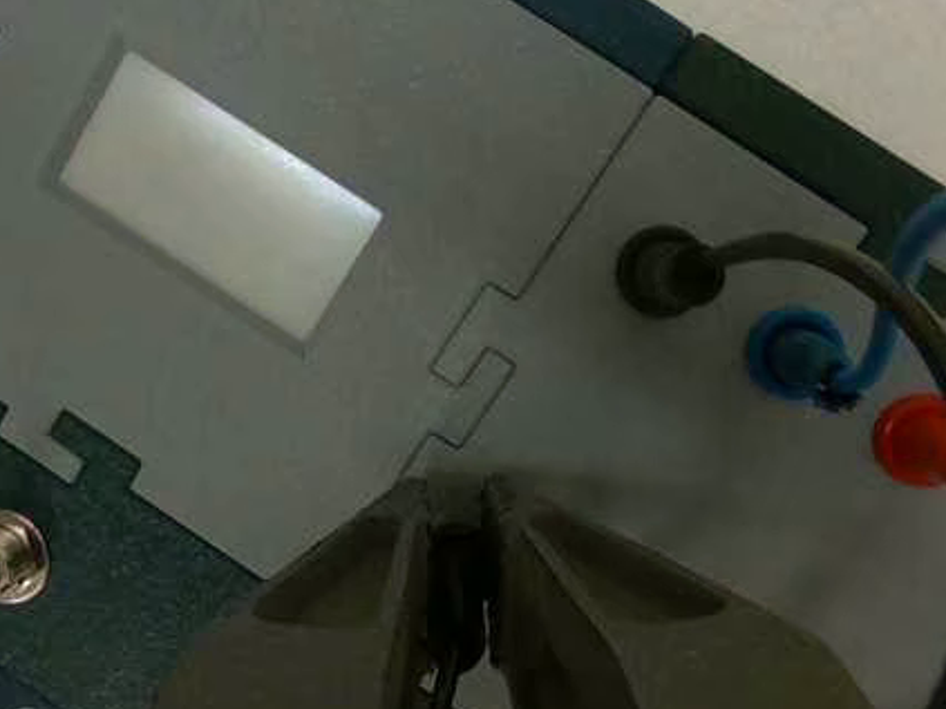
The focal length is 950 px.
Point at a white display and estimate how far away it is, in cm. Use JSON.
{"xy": [224, 197], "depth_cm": 15.2}
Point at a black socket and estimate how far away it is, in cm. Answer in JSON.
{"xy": [665, 273], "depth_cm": 13.9}
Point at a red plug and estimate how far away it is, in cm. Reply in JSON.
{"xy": [922, 443], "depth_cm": 13.8}
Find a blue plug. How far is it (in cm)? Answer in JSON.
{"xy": [795, 354], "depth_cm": 14.0}
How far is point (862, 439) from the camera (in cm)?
14.2
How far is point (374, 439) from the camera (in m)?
0.153
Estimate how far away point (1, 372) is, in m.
0.161
